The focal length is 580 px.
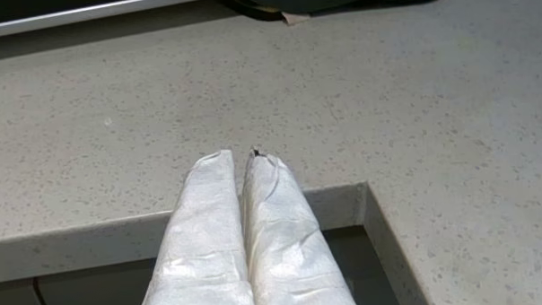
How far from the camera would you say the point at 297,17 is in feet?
1.676

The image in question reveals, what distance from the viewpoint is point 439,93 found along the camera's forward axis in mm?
424

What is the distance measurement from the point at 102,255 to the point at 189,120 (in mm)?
120

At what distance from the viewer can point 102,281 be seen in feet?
1.132

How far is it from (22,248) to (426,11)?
374 millimetres

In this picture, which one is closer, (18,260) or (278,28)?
(18,260)

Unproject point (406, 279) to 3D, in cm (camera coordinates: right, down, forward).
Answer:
(7.1, 6.8, 31.8)

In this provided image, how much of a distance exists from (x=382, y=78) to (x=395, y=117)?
4.6 cm

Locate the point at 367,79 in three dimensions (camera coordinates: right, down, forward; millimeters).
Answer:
(67, -52, 441)

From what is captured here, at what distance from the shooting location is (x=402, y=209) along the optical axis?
1.120ft

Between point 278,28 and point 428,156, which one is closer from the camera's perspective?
point 428,156

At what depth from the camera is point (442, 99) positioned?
1.374 feet

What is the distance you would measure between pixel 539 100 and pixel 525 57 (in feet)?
0.159

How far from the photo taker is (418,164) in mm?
370

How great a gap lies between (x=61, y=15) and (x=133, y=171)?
0.179 m

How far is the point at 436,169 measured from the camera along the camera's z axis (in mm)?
367

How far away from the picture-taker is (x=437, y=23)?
1.628 ft

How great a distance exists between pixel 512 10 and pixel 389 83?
0.145 meters

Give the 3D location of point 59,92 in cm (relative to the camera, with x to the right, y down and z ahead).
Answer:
(-16.5, -4.7, 43.7)

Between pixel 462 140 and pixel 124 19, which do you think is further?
pixel 124 19

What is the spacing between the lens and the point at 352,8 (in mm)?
525
